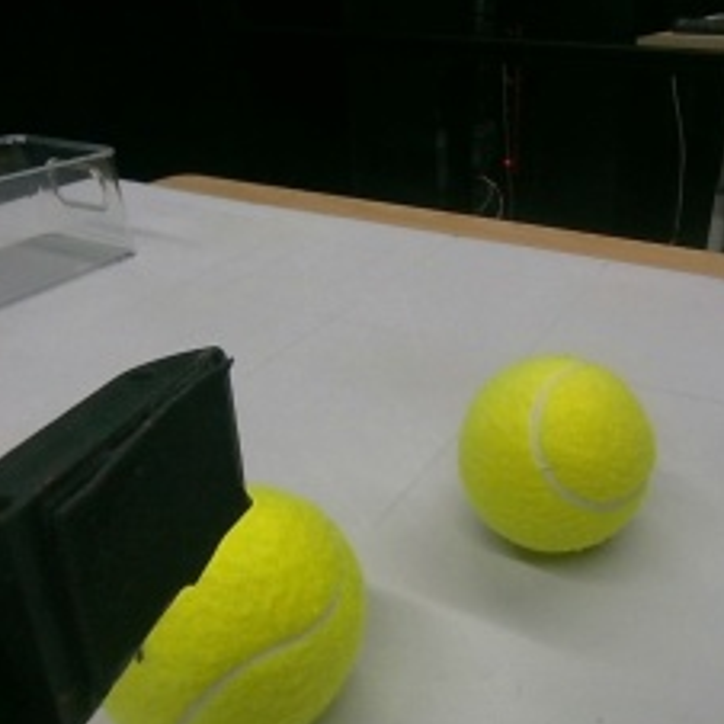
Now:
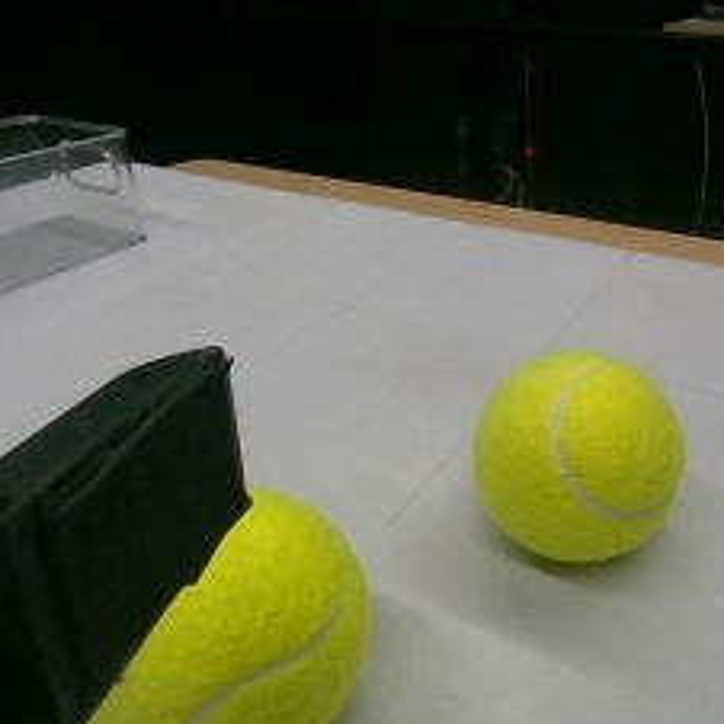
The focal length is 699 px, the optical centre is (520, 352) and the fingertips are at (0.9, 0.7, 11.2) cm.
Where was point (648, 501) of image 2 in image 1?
[621, 492]
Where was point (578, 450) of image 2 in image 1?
[555, 446]
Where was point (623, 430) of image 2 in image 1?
[596, 427]
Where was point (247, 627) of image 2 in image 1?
[256, 609]
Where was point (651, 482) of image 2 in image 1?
[624, 474]
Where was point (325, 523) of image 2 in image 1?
[323, 516]
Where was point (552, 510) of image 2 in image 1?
[532, 503]
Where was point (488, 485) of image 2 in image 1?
[472, 481]
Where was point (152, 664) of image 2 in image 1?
[168, 644]
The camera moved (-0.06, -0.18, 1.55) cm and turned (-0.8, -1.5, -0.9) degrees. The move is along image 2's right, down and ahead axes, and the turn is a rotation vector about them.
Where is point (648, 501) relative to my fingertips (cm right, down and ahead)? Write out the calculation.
Match in image 1: (621, 492)
Lens distortion: small
With the camera's turn undone = (621, 492) rotated by (0.8, 1.5, 0.9) degrees = (637, 484)
Disparity in y = 484 - 501 = -17 px
Pixels from centre = 484 - 352 = 132 px
Depth = (focal length * move down - pixels from centre * move ahead) / disparity = (699 * (-0.18) - 132 * 1.55) / (-17) = (-125.82 - 204.6) / (-17) = -330.42 / (-17) = 19.4 cm
Right of the camera = (x - centre x) * depth / focal length = (648 - 520) * 19.4 / 699 = 3.6 cm
Down from the camera = (y - centre y) * depth / focal length = (501 - 352) * 19.4 / 699 = 4.1 cm
Offset = (right, down, depth) - fingertips = (3.6, 4.1, 19.4) - (0.9, 0.7, 11.2) = (2.7, 3.4, 8.2) cm
Between the fingers? no
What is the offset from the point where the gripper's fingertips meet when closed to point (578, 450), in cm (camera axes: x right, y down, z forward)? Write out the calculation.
Match in image 1: (555, 446)
Lens distortion: small
With the camera's turn undone = (555, 446) rotated by (0.8, 1.5, 0.9) degrees = (572, 437)
Disparity in y = 437 - 450 = -13 px
Pixels from centre = 437 - 352 = 85 px
Depth = (focal length * move down - pixels from centre * move ahead) / disparity = (699 * (-0.18) - 85 * 1.55) / (-13) = (-125.82 - 131.75) / (-13) = -257.57 / (-13) = 19.8 cm
Right of the camera = (x - centre x) * depth / focal length = (578 - 520) * 19.8 / 699 = 1.6 cm
Down from the camera = (y - centre y) * depth / focal length = (450 - 352) * 19.8 / 699 = 2.8 cm
Offset = (right, down, depth) - fingertips = (1.6, 2.8, 19.8) - (0.9, 0.7, 11.2) = (0.7, 2.1, 8.6) cm
Between the fingers? no
